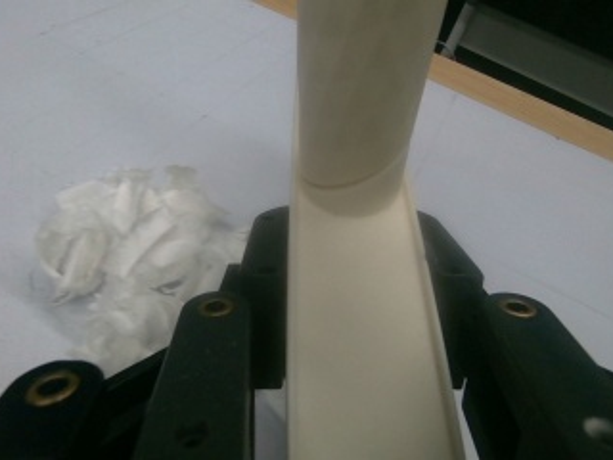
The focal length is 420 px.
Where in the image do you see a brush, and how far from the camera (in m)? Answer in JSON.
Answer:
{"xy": [363, 238], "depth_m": 0.089}

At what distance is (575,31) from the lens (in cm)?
127.9

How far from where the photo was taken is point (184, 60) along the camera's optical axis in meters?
0.266

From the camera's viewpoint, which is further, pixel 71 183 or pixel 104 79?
pixel 104 79

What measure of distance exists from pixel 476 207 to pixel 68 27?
0.898 ft

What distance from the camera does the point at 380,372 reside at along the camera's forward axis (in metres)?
0.070

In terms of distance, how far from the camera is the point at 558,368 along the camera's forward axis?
0.057 metres

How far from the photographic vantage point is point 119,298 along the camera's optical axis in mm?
154

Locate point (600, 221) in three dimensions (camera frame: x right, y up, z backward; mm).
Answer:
(177, 5, -249)

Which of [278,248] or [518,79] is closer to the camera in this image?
[278,248]

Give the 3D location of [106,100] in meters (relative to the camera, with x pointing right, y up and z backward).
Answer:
(-0.109, 0.070, -0.225)

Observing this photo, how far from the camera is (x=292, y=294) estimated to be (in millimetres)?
80

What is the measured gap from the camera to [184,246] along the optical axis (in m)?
0.156

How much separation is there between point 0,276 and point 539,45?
1.606 meters

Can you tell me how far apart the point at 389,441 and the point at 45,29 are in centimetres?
30.3

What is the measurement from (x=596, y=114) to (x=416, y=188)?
60.43 inches

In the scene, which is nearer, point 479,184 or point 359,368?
point 359,368

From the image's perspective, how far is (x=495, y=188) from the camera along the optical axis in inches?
9.78
